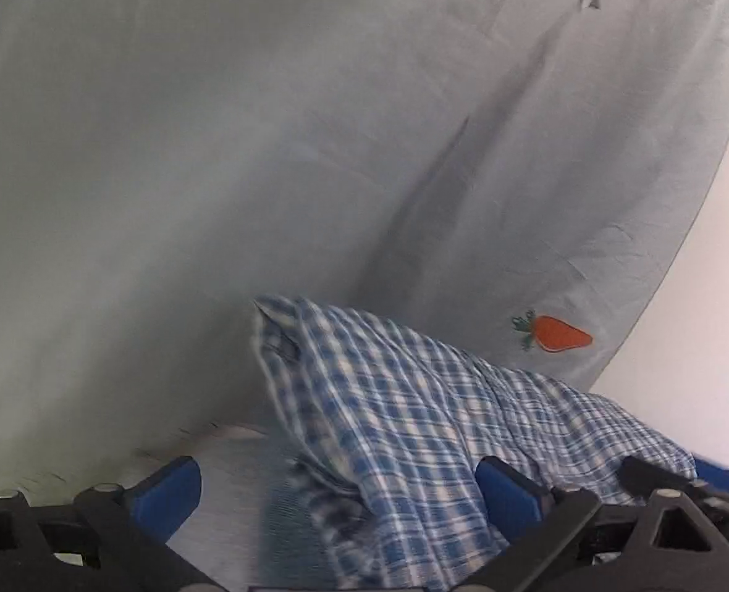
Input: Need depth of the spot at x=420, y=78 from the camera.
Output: 21.5 centimetres.
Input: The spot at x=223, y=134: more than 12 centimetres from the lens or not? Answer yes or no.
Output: Yes.
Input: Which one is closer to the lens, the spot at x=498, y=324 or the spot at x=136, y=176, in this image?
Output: The spot at x=136, y=176.
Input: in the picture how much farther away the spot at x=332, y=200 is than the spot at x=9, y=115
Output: 10.2 centimetres.
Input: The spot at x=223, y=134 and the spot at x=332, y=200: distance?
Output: 7.0 centimetres.
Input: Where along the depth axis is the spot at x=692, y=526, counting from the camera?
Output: 6.8 centimetres.
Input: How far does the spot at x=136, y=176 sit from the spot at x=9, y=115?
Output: 7.3 centimetres.
